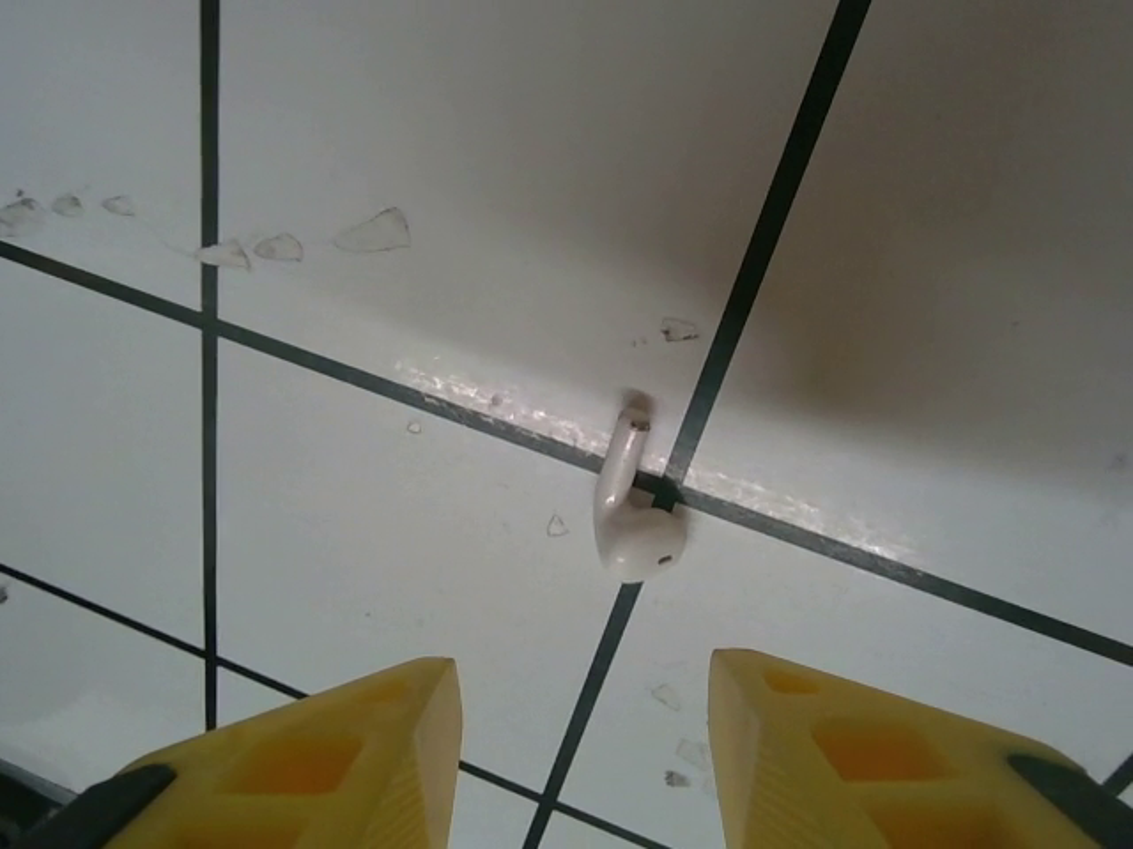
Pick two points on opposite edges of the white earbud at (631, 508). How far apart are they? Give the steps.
True span ≈ 2.6 cm
Edges: (610, 444), (653, 575)
Span in the image = √((653 - 610)² + (575 - 444)²) = 138 px
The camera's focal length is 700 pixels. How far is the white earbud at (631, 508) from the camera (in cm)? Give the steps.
Distance from the camera = focal length × true span / span in the image = 700 × 2.6 / 138 = 13.2 cm
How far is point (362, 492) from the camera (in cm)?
15.2
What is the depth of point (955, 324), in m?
0.11
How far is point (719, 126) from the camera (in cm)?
10.4
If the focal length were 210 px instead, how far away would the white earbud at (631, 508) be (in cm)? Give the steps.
Distance from the camera = focal length × true span / span in the image = 210 × 2.6 / 138 = 4.0 cm
